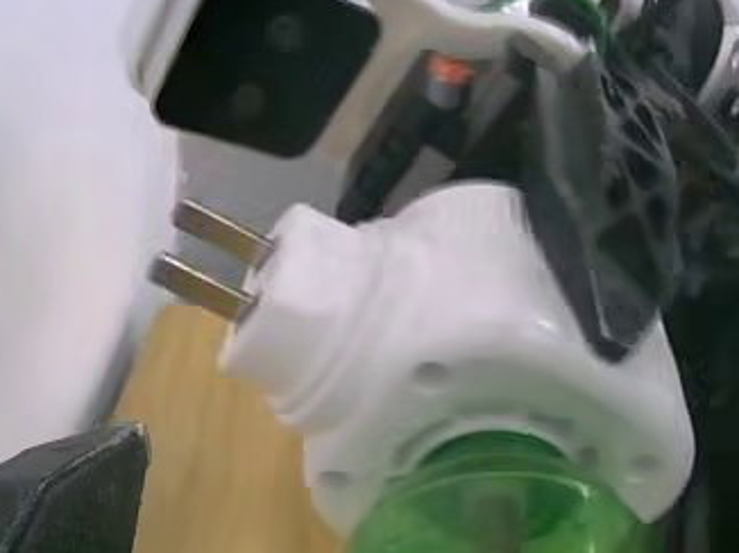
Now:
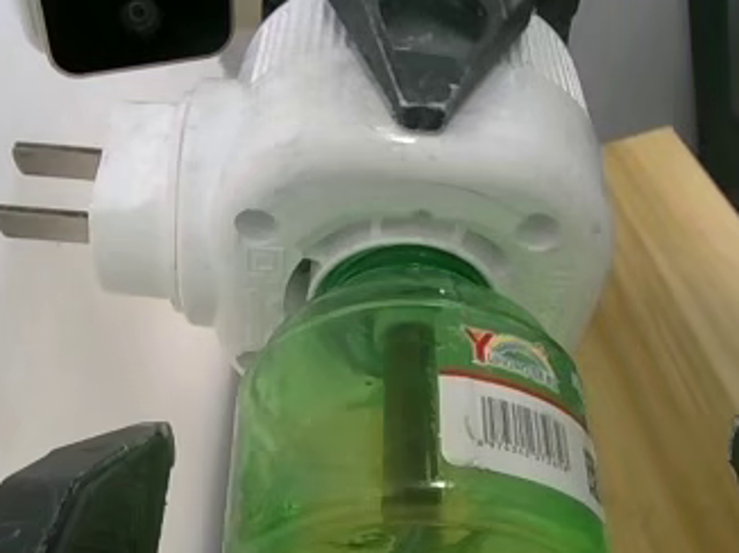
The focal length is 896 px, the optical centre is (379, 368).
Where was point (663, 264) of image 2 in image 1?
hidden
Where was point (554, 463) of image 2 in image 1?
moved
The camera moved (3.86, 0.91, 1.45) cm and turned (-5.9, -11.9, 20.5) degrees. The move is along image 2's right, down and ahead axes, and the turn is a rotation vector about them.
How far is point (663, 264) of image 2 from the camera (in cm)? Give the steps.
Match in image 1: hidden, so can't triangulate
Estimated depth ~ 50.1 cm
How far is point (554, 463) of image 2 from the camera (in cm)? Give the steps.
Match in image 1: it moved, so can't triangulate
Estimated depth ~ 9.8 cm
